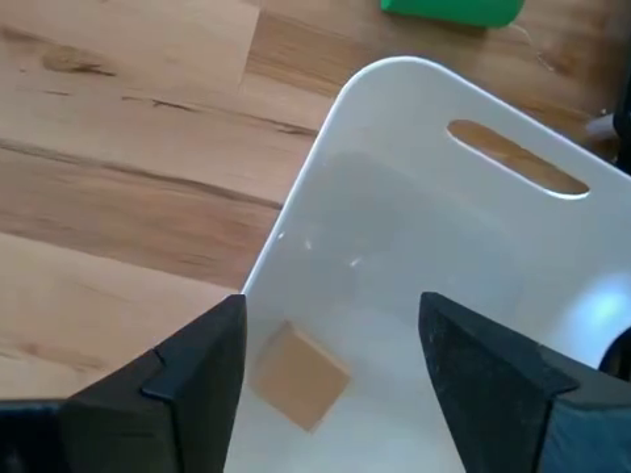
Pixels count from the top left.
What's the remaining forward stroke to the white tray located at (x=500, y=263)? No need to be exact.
10 cm
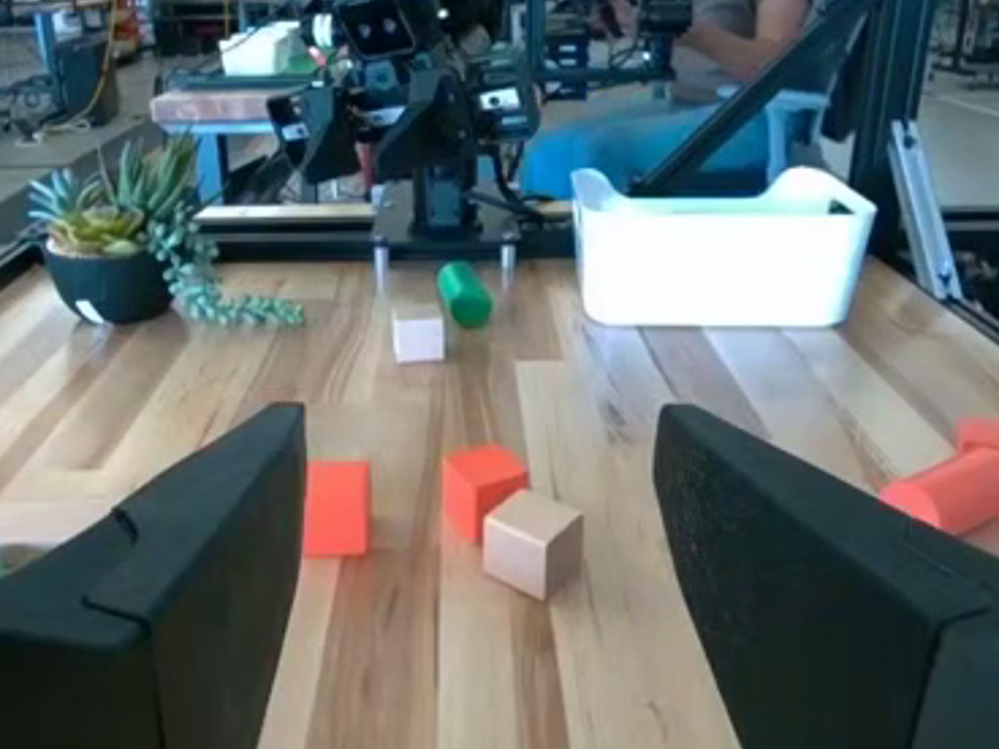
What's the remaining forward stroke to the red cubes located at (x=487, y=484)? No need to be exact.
24 cm
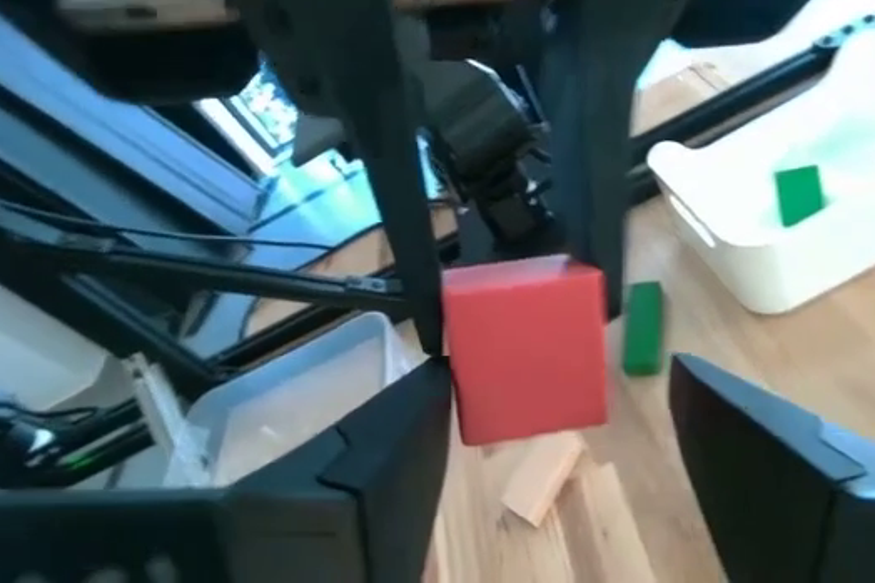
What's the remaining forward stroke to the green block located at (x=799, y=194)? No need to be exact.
30 cm
